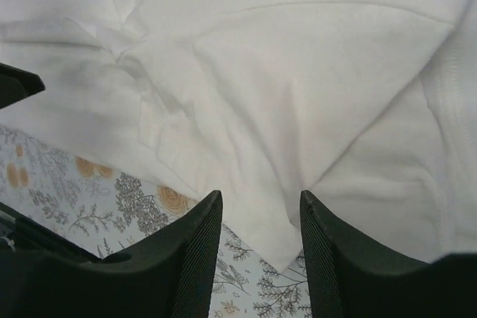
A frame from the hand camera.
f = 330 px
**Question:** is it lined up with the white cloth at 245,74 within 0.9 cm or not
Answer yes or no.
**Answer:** no

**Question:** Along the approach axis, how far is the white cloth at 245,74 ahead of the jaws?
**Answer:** Something like 0.113 m.

